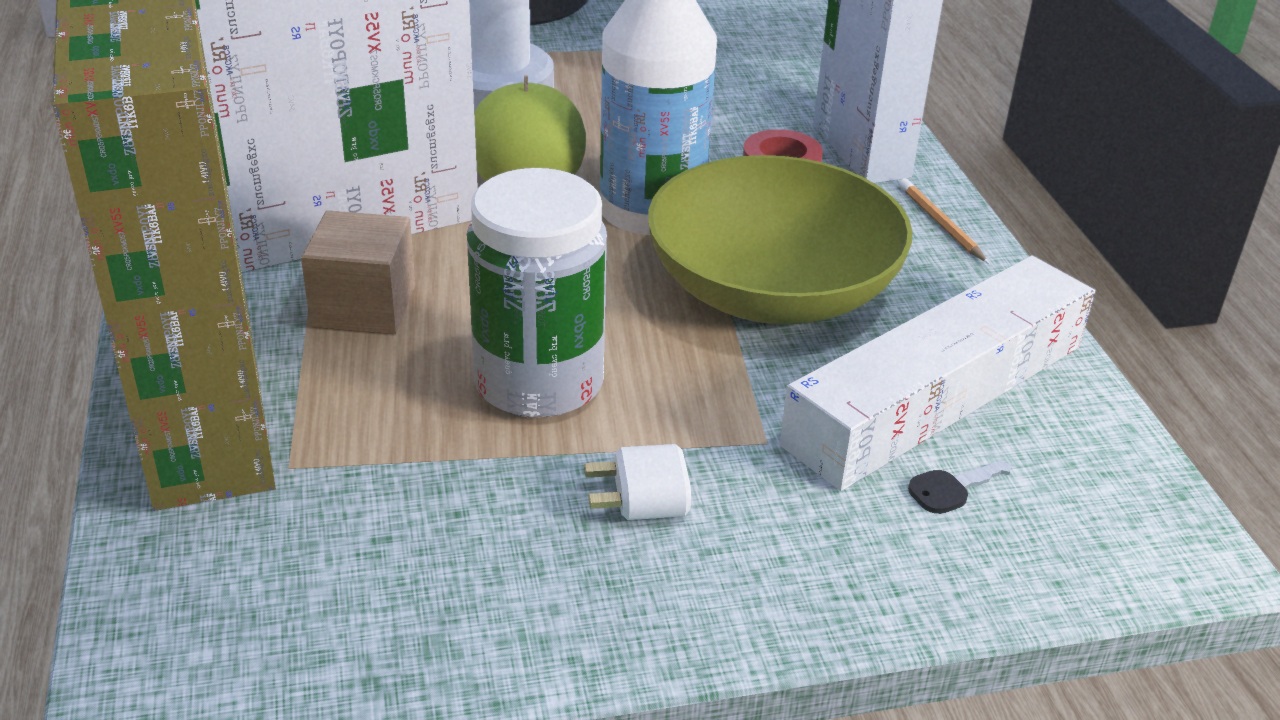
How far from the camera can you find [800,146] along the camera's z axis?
3.077 feet

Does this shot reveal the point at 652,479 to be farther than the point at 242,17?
No

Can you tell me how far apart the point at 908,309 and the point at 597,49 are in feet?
1.28

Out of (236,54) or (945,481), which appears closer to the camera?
(945,481)

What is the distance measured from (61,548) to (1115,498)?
1402mm

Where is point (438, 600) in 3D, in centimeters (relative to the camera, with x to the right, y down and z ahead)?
(-9.1, 10.8, 62.6)

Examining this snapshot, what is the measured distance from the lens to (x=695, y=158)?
0.85 metres

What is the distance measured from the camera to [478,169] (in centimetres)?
88.1

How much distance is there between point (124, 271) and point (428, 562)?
0.19 meters

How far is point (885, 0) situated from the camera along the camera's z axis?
2.824ft

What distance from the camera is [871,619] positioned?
625 millimetres

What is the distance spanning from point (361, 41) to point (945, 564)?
423mm

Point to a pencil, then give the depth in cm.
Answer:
[942, 219], 88.8 cm

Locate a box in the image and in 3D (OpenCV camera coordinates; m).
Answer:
[932,370], at (0.148, 0.005, 0.705)

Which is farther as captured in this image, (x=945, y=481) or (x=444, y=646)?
(x=945, y=481)

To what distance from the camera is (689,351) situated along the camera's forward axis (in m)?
0.78

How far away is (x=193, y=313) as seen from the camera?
60.6cm

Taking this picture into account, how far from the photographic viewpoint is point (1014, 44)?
9.740ft

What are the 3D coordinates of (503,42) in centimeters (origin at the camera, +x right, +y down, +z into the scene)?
(-9.3, -21.7, 95.1)
